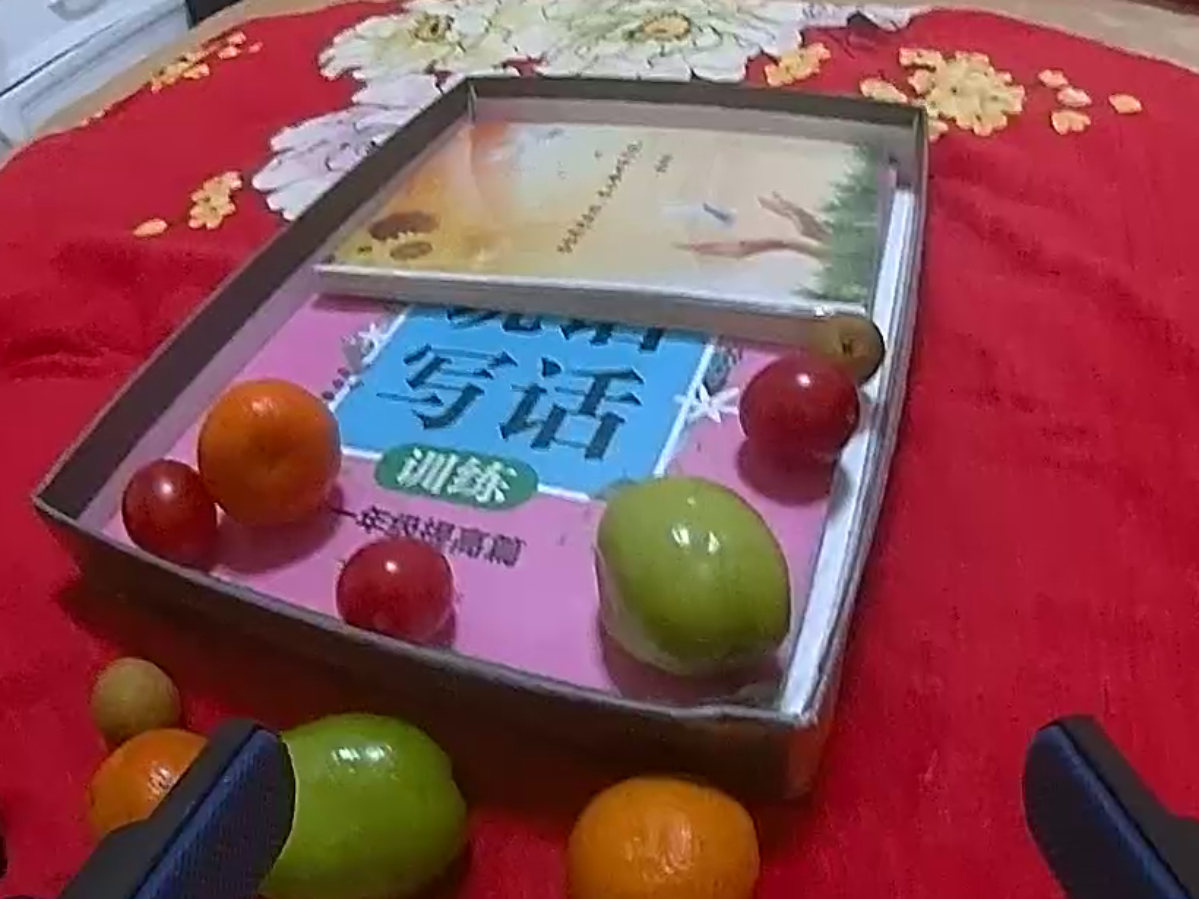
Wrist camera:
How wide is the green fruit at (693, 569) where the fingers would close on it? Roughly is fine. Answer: 41 mm
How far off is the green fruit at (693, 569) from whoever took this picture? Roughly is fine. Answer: 183 mm
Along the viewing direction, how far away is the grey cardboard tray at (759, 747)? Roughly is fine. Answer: 167 mm
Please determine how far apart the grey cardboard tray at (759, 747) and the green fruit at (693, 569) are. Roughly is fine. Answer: 39 mm
